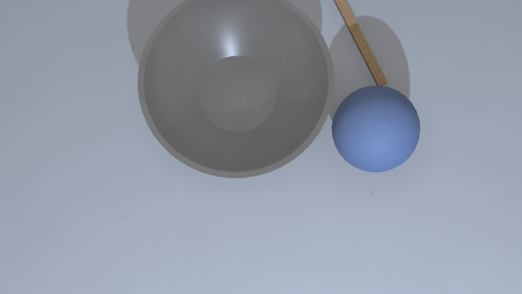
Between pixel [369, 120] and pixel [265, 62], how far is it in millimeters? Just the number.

113

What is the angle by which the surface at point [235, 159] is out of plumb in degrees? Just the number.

39

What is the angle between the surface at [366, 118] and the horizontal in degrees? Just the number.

23

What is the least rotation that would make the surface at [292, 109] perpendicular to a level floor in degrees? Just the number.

45

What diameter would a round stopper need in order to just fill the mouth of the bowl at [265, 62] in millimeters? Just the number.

139

